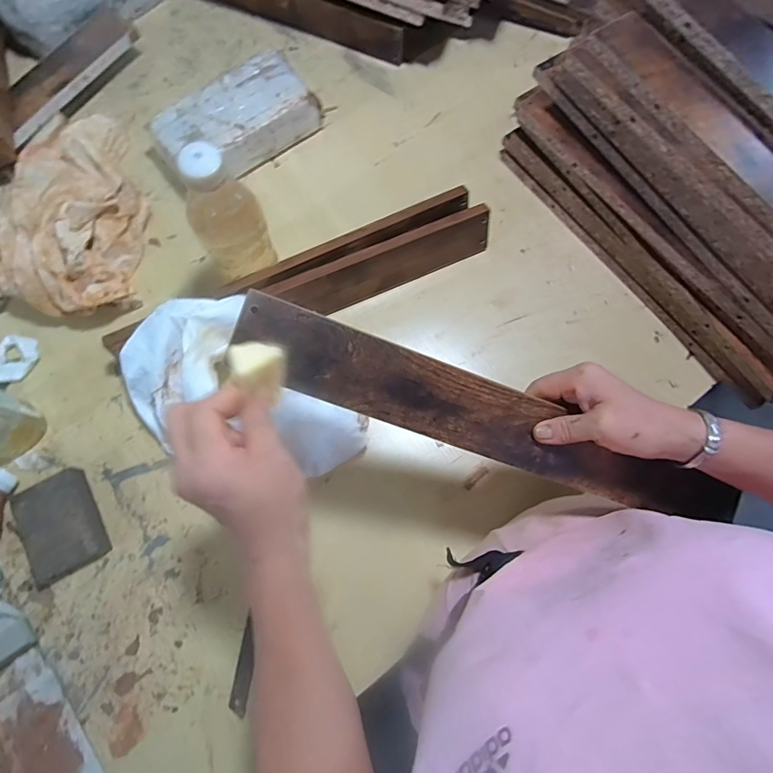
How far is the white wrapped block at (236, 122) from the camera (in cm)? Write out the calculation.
Edge pixels: (166, 166), (305, 84)
Physical size: about 22.1 cm
Size in the image = sqrt((305 - 166)^2 + (166 - 84)^2) = 161 px
Focal length: about 450 px
Depth = focal length * physical size / size in the image = 450 * 22.1 / 161 = 61.8 cm
